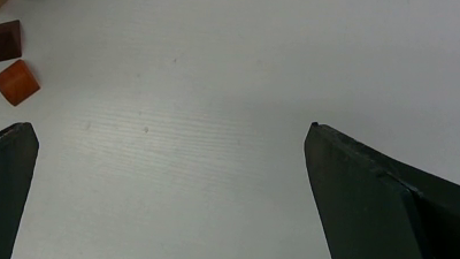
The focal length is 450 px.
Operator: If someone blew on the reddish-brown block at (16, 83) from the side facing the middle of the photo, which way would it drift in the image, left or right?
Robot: left
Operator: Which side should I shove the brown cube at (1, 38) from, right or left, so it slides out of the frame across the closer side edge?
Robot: right
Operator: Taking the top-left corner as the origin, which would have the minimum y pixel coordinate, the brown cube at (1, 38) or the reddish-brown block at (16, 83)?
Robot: the brown cube
